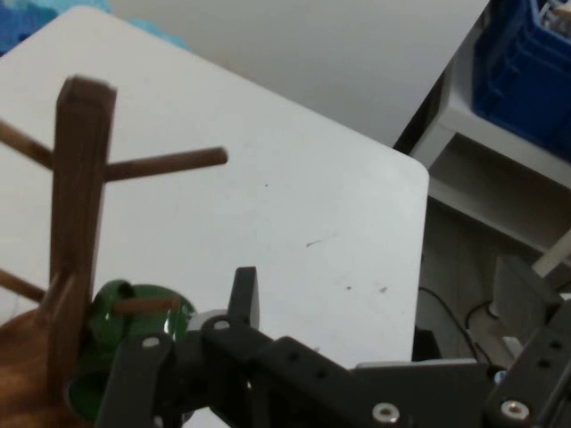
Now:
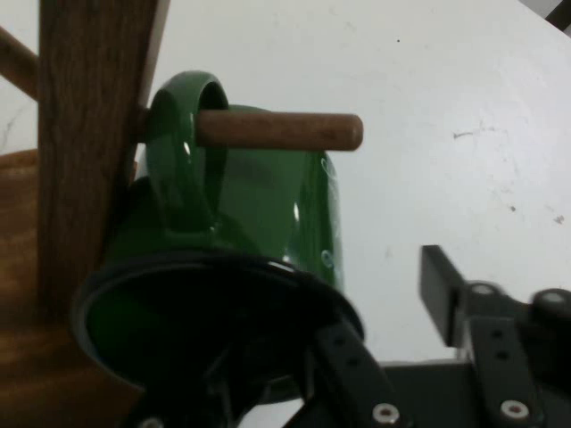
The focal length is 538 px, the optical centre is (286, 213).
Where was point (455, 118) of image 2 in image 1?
[308, 231]
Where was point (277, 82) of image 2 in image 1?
[182, 231]
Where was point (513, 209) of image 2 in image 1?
[349, 288]
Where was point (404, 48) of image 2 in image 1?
[271, 188]
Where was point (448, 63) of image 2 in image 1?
[303, 193]
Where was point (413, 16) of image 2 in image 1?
[278, 163]
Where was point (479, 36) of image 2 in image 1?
[328, 167]
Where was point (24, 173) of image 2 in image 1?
[32, 321]
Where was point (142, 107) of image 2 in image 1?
[90, 302]
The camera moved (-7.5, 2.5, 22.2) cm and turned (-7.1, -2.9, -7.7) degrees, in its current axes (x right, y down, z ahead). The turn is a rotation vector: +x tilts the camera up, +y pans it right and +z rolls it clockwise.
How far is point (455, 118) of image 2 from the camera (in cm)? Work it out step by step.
Same point in image 1: (308, 231)
Lens distortion: small
Corrected for the turn = (308, 231) rotated by (7.1, 2.9, 7.7) degrees = (337, 169)
Disparity in x = 337 − 455 = -118 px
Pixels from centre = 337 − 286 = 51 px
Depth = (focal length × move right − pixels from centre × move ahead) / disparity = (538 × (-7.5) − 51 × 22.2) / (-118) = (-4035 − 1132.2) / (-118) = -5167.2 / (-118) = 43.8 cm
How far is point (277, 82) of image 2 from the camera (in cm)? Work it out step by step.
Same point in image 1: (182, 231)
Lens distortion: small
Corrected for the turn = (182, 231) rotated by (7.1, 2.9, 7.7) degrees = (213, 152)
Disparity in y = 152 − 82 = 70 px
Pixels from centre = 152 − 213 = -61 px
Depth = (focal length × move down − pixels from centre × move ahead) / disparity = (538 × 2.5 − (-61) × 22.2) / 70 = (1345 − (-1354.2)) / 70 = 2699.2 / 70 = 38.6 cm
